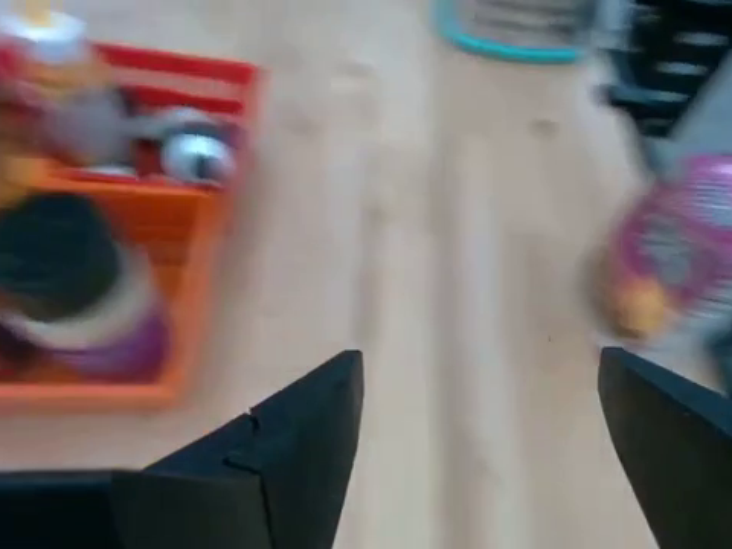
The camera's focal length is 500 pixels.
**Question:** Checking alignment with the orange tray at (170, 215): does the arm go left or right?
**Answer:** Left.

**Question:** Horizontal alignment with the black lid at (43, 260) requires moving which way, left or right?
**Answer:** Left.

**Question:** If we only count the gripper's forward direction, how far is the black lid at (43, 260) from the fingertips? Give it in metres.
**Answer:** 0.058 m.

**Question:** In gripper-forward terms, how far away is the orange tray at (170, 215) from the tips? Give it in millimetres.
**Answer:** 158 mm.

